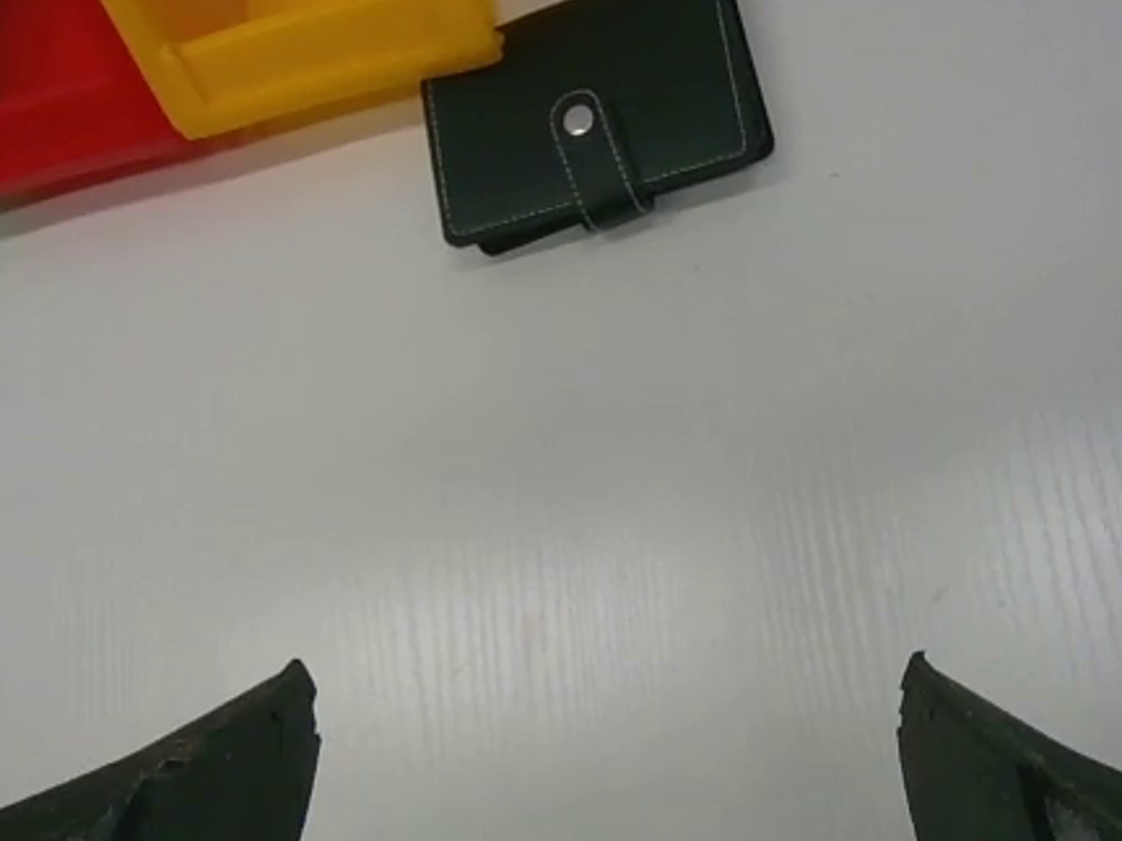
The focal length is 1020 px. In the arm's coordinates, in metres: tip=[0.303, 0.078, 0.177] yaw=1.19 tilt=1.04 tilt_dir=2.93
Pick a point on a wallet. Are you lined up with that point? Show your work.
Wallet: at (624, 99)
Going straight down, the gripper lands at: (779, 703)
Gap right in the picture ~ -0.038 m
Gap up in the picture ~ 0.187 m
Picture right, in the arm's axes = (cos(yaw), sin(yaw)) = (cos(1.19), sin(1.19)) = (0.372, 0.928)
Picture up, in the arm's axes = (-sin(yaw), cos(yaw)) = (-0.928, 0.372)
Move = gap right * picture right + gap up * picture up = -0.038 * (0.372, 0.928) + 0.187 * (-0.928, 0.372) = (-0.188, 0.034) m
Goal = tip + move = (0.303, 0.078) + (-0.188, 0.034) = (0.115, 0.112) m
Distance to move = sqrt((-0.188)**2 + 0.034**2) = 0.191 m
Lined up (within 0.02 m)? 0.191 >= 0.02, so no
